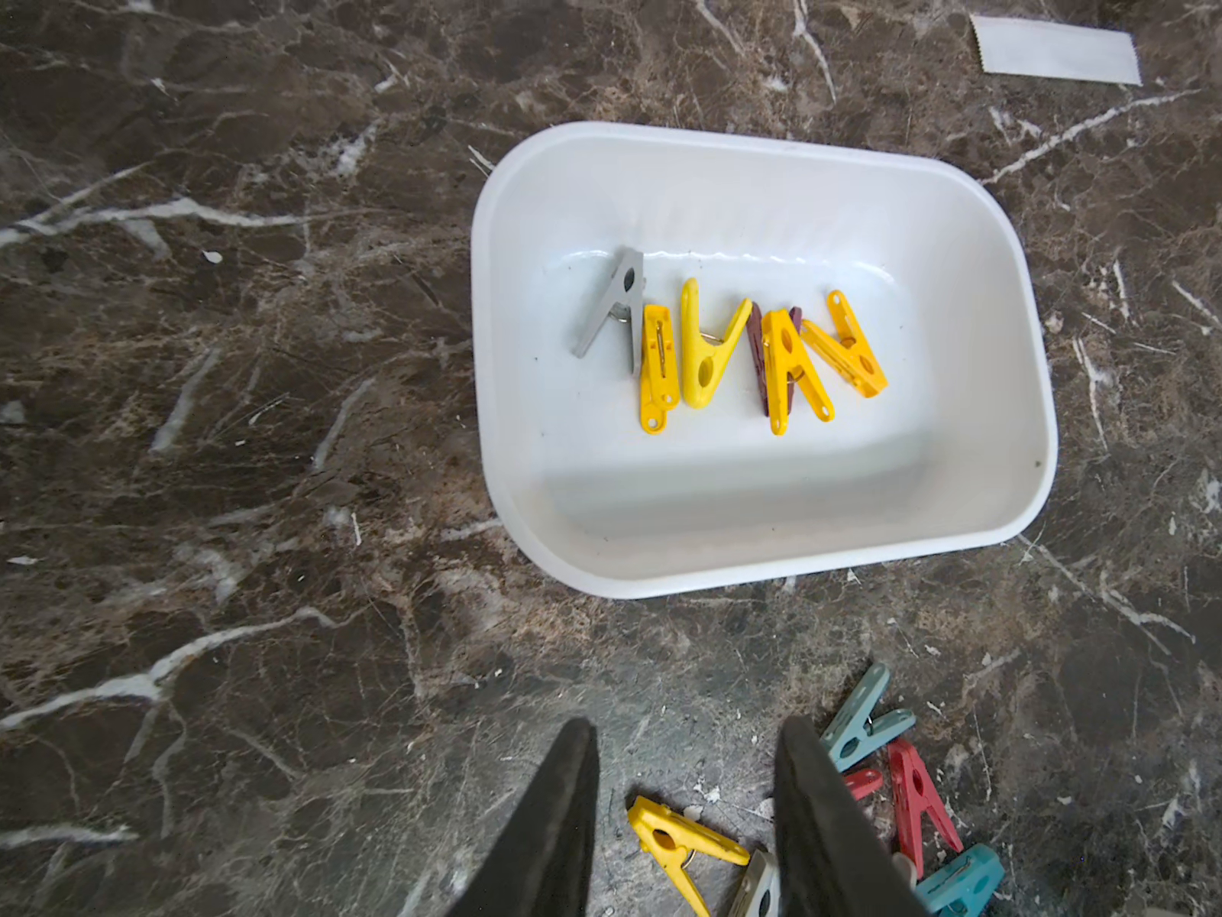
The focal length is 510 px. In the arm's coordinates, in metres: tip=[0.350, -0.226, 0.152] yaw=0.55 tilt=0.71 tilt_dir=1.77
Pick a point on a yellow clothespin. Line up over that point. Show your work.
Yellow clothespin: at (673, 835)
Going straight down, the gripper lands at: (594, 642)
Error right in the image ≈ 0.034 m
Error up in the image ≈ -0.073 m
Image right, in the arm's axes = (cos(yaw), sin(yaw)) = (cos(0.55), sin(0.55)) = (0.853, 0.523)
Image up, in the arm's axes = (-sin(yaw), cos(yaw)) = (-0.523, 0.853)
Move = error right * image right + error up * image up = 0.034 * (0.853, 0.523) + (-0.073) * (-0.523, 0.853) = (0.067, -0.044) m
Target = tip + move = (0.350, -0.226) + (0.067, -0.044) = (0.417, -0.270) m
Length of the move = sqrt(0.067^2 + (-0.044)^2) = 0.080 m
Already lined up (within 0.02 m)? 0.080 >= 0.02, so no
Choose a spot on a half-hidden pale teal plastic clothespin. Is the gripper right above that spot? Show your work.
Half-hidden pale teal plastic clothespin: at (851, 740)
Going straight down, the gripper lands at: (594, 642)
Error right in the image ≈ 0.124 m
Error up in the image ≈ -0.047 m
Image right, in the arm's axes = (cos(yaw), sin(yaw)) = (cos(0.55), sin(0.55)) = (0.853, 0.523)
Image up, in the arm's axes = (-sin(yaw), cos(yaw)) = (-0.523, 0.853)
Move = error right * image right + error up * image up = 0.124 * (0.853, 0.523) + (-0.047) * (-0.523, 0.853) = (0.130, 0.025) m
Target = tip + move = (0.350, -0.226) + (0.130, 0.025) = (0.480, -0.201) m
Length of the move = sqrt(0.130^2 + 0.025^2) = 0.132 m
Lined up (within 0.02 m)? 0.132 >= 0.02, so no
